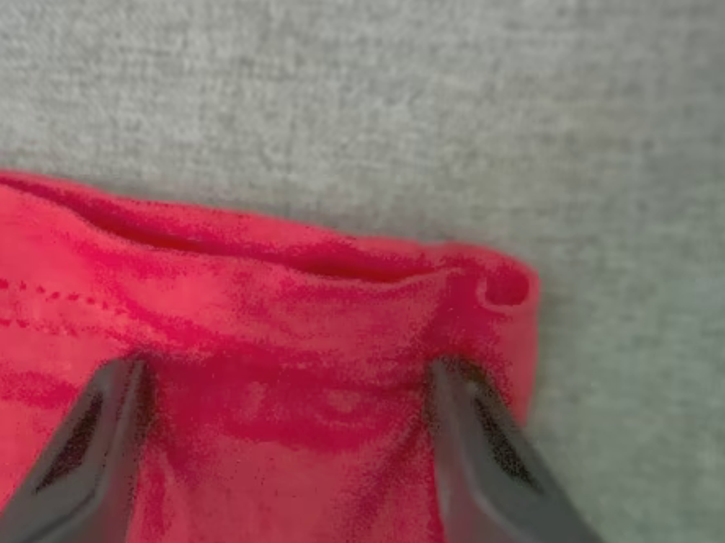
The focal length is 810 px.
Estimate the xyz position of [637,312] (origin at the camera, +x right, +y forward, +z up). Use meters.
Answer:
(0.032, 0.098, -0.005)

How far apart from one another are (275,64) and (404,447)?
0.171ft

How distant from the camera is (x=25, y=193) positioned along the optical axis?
0.330 ft

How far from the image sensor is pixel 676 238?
9.8cm

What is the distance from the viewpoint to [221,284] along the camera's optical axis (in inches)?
3.72

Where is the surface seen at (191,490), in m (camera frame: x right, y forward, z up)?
(-0.021, 0.096, -0.027)

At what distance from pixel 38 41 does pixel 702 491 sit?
0.106 m

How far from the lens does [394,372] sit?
0.095 m

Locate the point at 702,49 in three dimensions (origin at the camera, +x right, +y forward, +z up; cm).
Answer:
(3.9, 9.8, 2.5)

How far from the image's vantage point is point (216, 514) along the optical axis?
95 mm

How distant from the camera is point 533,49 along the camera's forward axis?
101mm

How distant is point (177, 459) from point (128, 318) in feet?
0.061

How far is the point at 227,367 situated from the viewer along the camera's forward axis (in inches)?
3.79

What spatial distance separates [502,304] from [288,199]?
0.100 ft

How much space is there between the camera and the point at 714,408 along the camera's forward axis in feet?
0.316

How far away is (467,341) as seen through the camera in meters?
0.094

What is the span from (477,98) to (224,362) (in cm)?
4.5

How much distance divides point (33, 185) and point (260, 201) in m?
0.030
